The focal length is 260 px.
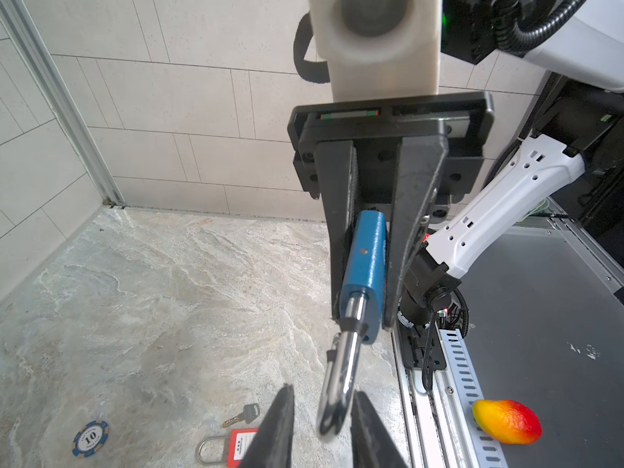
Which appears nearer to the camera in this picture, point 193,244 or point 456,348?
point 456,348

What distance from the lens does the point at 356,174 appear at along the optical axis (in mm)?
132

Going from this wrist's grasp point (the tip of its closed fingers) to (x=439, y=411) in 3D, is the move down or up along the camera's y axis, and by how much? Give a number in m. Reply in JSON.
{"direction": "down", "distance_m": 0.199}

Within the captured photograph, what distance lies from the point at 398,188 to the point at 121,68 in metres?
0.690

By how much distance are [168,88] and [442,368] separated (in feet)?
2.446

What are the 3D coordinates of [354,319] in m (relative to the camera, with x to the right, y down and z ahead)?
(0.015, 0.029, 0.092)

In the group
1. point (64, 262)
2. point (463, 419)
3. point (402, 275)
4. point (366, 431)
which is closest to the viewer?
point (366, 431)

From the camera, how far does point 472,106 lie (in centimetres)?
12.7

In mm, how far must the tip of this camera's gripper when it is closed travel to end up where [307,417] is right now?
346

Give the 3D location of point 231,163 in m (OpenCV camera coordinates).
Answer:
(-0.206, -0.166, 0.685)

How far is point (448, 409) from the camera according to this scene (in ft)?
1.254

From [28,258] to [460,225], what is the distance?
32.60 inches

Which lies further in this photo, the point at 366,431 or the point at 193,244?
the point at 193,244

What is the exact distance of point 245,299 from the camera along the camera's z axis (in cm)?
52.0

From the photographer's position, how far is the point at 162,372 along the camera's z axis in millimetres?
416

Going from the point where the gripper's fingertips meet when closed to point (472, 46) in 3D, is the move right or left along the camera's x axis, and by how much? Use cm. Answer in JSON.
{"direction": "right", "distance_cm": 10.2}

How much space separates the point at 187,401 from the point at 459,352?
0.455 meters

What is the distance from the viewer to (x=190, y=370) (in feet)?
1.374

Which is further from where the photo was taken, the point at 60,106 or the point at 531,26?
the point at 60,106

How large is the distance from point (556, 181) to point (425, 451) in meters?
0.375

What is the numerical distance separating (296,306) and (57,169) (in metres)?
0.615

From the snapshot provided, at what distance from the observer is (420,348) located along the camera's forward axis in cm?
44.3

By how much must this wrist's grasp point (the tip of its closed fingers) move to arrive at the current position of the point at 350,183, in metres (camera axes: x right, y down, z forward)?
(0.016, -0.078, 0.035)

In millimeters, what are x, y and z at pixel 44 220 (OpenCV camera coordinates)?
(-583, -27, 594)

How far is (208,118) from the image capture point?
62.1 cm

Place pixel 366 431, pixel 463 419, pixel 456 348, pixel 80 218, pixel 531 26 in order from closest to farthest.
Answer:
pixel 366 431 → pixel 531 26 → pixel 463 419 → pixel 456 348 → pixel 80 218

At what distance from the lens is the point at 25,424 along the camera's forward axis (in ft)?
1.186
